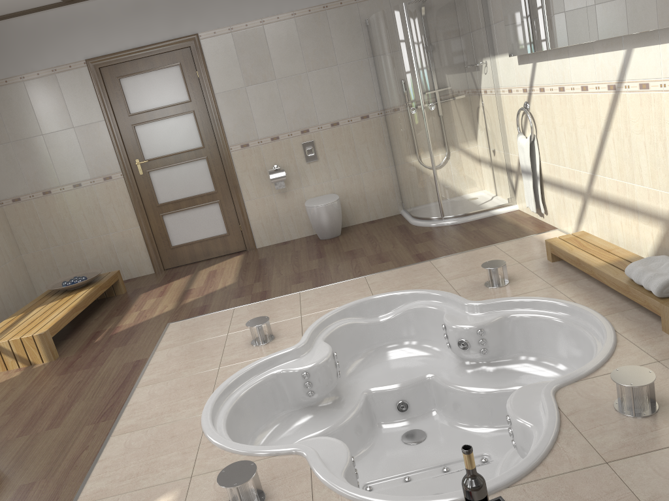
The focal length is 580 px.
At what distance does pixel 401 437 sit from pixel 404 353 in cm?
59

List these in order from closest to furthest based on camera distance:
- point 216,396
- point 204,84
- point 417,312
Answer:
point 216,396
point 417,312
point 204,84

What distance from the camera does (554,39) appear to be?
3542 millimetres

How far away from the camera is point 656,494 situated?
176 centimetres

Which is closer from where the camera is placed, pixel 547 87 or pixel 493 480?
pixel 493 480

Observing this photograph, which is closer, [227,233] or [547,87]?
[547,87]

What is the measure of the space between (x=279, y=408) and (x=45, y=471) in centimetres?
120

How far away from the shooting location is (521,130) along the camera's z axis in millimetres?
4628

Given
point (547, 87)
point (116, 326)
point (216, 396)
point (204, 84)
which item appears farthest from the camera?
point (204, 84)

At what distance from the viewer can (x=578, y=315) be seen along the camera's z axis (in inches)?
119

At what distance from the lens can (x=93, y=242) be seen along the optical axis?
19.1ft

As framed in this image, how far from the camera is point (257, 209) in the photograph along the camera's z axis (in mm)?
5852

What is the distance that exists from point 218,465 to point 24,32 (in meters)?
4.69

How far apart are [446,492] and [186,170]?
4024mm

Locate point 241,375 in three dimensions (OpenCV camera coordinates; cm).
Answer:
(-51, 68, 317)

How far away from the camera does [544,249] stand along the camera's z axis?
4.01m

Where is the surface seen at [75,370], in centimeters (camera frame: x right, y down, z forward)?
(-171, 79, 382)

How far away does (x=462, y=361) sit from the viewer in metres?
3.48

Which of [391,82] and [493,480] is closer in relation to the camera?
[493,480]

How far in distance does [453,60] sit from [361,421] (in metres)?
3.05

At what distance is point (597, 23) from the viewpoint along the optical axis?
9.98 ft

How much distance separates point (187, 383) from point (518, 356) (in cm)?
188

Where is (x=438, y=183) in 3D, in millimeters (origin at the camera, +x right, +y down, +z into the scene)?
(912, -590, 5101)
